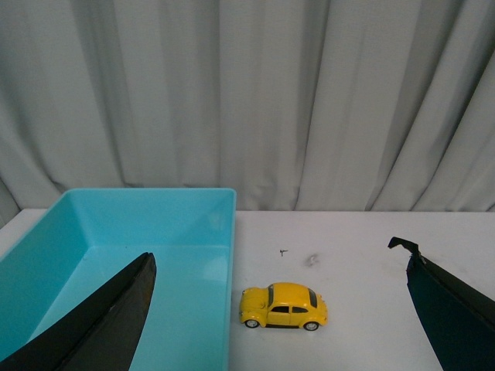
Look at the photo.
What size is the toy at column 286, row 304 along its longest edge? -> Approx. 4.1 inches
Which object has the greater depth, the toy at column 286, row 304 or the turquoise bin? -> The turquoise bin
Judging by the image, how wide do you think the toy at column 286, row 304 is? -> Approx. 2.0 inches
